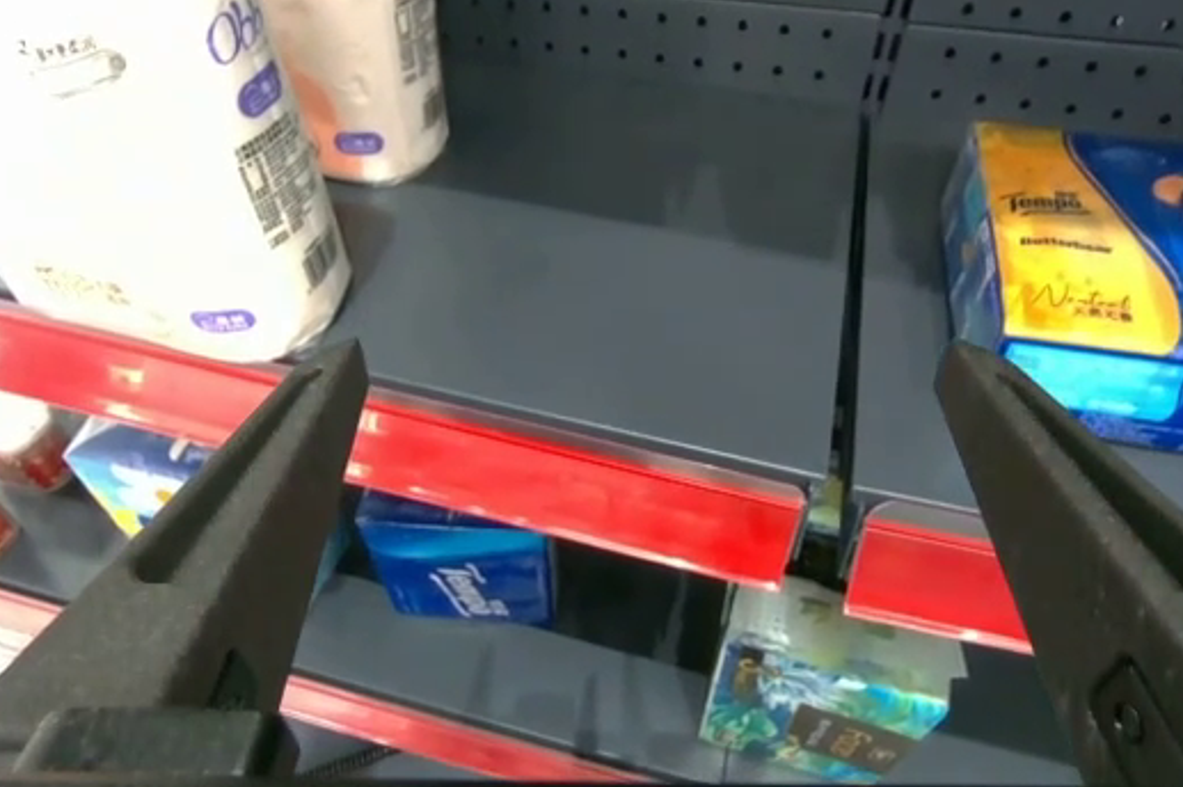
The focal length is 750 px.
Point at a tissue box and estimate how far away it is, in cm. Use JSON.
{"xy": [829, 689], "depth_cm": 46.3}
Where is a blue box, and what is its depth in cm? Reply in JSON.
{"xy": [1133, 250], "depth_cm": 28.0}
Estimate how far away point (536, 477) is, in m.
0.291
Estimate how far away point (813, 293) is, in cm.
34.7
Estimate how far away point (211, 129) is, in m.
0.236
